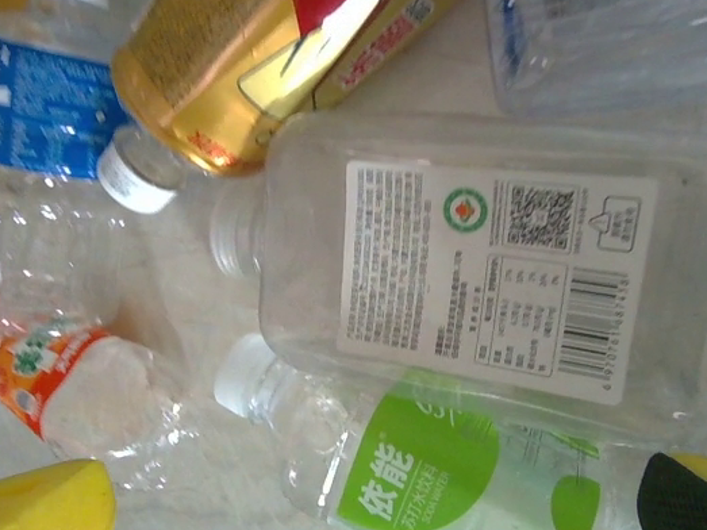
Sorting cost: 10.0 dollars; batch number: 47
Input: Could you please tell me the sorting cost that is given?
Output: The sorting cost is 10.0 dollars.
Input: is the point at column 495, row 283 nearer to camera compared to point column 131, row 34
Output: Yes.
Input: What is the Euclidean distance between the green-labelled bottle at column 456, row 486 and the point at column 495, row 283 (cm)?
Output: 6.3 cm.
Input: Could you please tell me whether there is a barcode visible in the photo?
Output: Yes, a barcode is visible in the photo.
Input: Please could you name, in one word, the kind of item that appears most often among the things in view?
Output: Bottles
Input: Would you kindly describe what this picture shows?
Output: The picture shows several clear plastic bottles and a gold can lying on a pale surface, with yellow gripper tips at the lower edge.
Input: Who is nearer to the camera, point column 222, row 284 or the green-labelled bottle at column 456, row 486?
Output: The green-labelled bottle at column 456, row 486.
